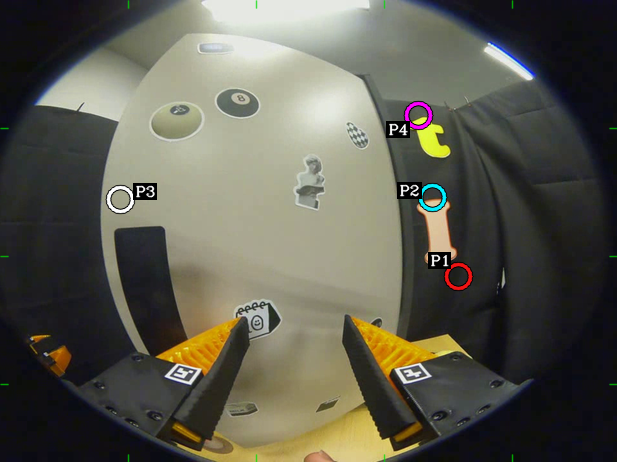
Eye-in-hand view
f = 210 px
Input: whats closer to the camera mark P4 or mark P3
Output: Mark P3.
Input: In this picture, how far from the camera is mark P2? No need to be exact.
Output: Approx. 30 inches.
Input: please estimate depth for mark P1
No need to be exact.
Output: Approx. 28 inches.
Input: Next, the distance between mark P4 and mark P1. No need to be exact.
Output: Approx. 36 inches.
